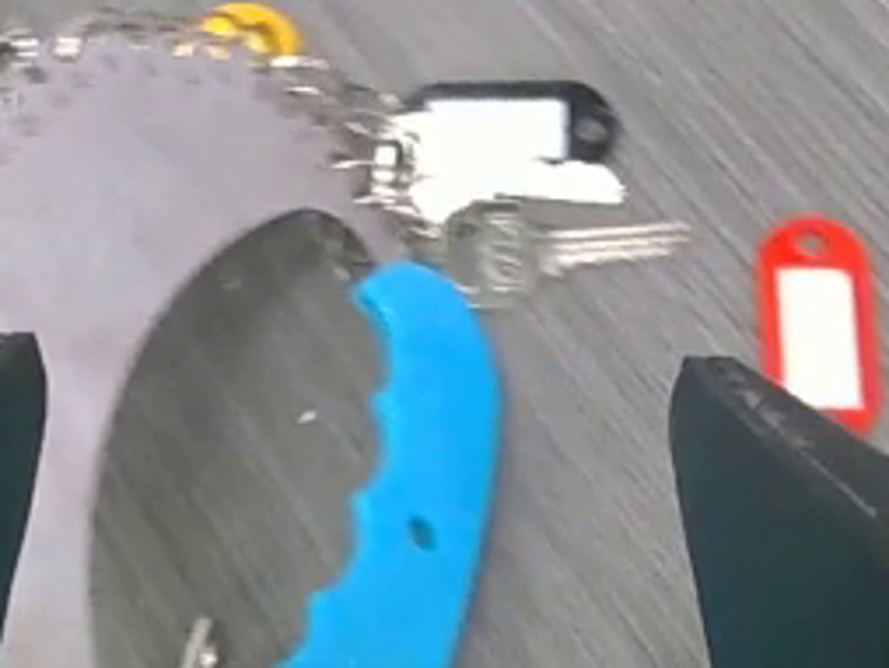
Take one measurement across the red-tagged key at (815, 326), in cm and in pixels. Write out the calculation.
Physical size ≈ 2.2 cm
Opposite edges: (760, 330), (872, 322)
Apparent size = √((872 - 760)² + (330 - 322)²) = 112 px
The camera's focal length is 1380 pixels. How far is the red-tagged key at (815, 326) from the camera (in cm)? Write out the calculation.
Depth = focal length × physical size / apparent size = 1380 × 2.2 / 112 = 27.1 cm
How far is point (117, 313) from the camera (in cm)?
22.1
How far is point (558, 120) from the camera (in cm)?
30.2
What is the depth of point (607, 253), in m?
0.289
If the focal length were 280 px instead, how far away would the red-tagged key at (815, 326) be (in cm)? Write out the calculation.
Depth = focal length × physical size / apparent size = 280 × 2.2 / 112 = 5.5 cm
